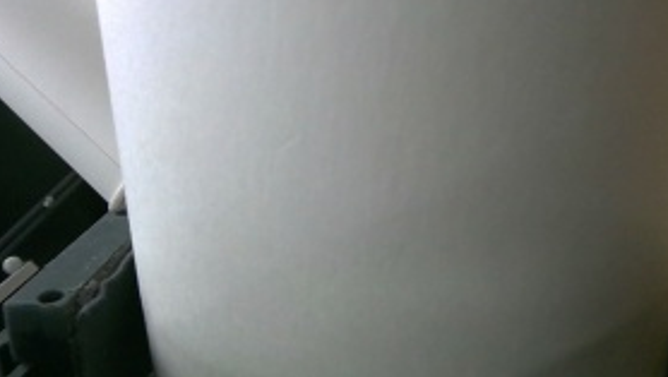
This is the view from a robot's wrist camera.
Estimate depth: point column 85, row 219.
~1.377 m
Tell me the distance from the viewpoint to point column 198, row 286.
~0.061 m
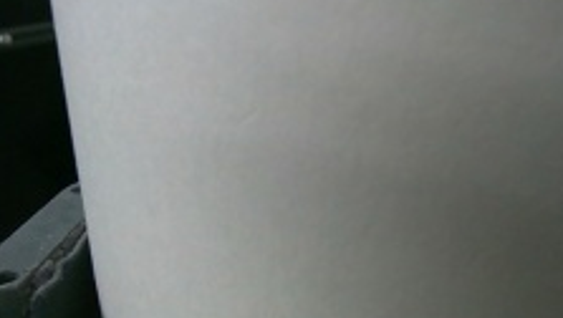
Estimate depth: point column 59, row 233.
~0.078 m
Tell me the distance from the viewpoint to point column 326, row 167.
~0.050 m
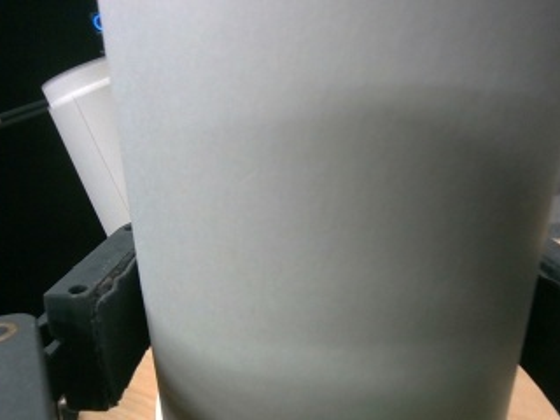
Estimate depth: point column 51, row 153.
~1.293 m
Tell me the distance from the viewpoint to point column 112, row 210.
~0.212 m
